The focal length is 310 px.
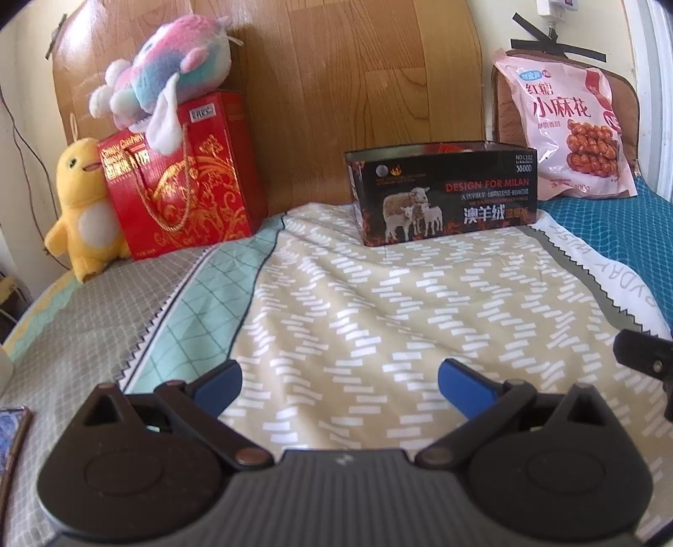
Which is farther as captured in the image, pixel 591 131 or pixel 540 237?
pixel 591 131

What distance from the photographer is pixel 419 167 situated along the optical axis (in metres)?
0.27

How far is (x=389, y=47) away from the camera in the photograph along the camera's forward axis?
13.54 inches

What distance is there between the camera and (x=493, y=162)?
0.27 metres

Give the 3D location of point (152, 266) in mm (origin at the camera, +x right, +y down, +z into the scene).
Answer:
(-257, -30, 365)

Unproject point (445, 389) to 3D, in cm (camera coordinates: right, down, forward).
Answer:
(4.5, 4.5, 12.9)

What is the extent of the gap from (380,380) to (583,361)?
0.407ft

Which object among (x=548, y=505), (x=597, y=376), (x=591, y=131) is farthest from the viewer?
(x=591, y=131)

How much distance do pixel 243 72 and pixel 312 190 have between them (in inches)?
8.86

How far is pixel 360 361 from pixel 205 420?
0.400 ft

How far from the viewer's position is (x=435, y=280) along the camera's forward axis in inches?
9.15

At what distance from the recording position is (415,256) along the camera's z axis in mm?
278

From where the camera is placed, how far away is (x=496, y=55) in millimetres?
333

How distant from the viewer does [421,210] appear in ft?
0.96

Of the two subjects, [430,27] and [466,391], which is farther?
[430,27]

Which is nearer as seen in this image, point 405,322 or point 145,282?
point 405,322

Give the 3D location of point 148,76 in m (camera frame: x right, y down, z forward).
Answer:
(-0.226, -0.245, 0.245)

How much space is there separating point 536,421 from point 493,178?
26.9 cm

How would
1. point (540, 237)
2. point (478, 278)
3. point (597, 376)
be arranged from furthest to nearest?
point (540, 237)
point (478, 278)
point (597, 376)

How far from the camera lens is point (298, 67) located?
367 millimetres

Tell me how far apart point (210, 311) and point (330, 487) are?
0.23 meters

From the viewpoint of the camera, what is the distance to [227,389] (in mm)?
118

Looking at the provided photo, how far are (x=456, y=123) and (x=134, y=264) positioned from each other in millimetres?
536
